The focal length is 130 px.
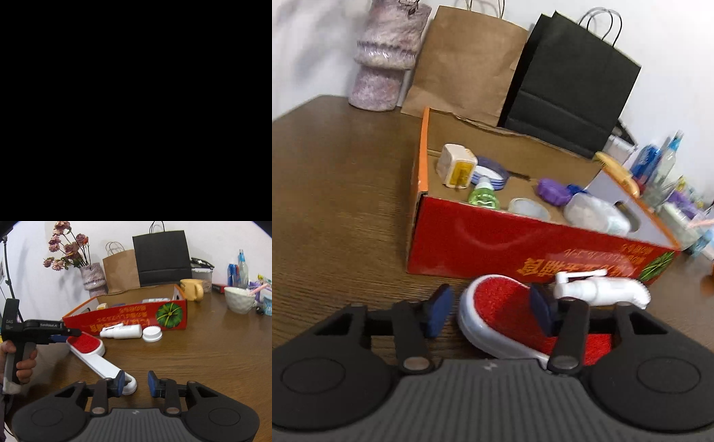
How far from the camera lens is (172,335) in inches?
10.45

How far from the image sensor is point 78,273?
2.364 ft

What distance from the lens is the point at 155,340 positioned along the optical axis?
0.26m

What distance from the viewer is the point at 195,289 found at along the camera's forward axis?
397mm

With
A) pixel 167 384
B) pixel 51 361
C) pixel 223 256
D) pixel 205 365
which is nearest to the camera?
pixel 167 384

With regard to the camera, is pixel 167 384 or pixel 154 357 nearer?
pixel 167 384

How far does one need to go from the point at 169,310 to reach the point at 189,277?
383 mm

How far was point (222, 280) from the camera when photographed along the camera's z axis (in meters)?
0.54

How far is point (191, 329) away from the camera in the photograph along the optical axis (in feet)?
0.88

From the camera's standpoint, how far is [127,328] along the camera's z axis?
0.27 metres

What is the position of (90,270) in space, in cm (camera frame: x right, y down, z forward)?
(-25.1, -40.4, 58.1)

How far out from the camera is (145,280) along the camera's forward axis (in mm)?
563

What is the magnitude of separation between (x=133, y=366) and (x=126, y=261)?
0.59 m

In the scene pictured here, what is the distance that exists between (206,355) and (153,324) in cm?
13.5

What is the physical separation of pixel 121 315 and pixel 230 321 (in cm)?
28.7

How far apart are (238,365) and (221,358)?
3.5 centimetres

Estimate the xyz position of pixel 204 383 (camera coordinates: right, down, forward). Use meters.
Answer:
(0.094, 0.055, 0.151)

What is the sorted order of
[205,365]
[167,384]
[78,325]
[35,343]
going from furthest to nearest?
1. [78,325]
2. [35,343]
3. [205,365]
4. [167,384]

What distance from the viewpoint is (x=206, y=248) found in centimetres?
45.7

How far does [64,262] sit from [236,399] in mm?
878

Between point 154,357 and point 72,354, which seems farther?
point 72,354

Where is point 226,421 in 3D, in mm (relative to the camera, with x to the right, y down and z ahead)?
(42, 36, 39)

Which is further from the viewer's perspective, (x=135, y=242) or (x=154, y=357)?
(x=135, y=242)
